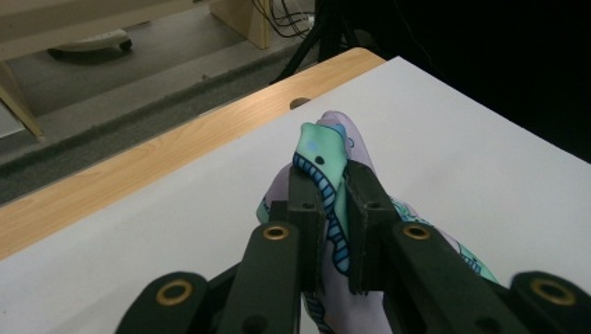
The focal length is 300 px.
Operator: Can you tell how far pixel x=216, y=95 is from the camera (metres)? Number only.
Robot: 1.480
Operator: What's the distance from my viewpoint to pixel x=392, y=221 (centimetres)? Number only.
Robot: 7.9
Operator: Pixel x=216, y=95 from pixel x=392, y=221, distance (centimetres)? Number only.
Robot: 150.6
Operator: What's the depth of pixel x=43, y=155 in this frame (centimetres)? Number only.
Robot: 119.5
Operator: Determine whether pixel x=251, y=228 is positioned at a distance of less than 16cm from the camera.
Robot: No.
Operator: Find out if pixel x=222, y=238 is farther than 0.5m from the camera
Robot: No.
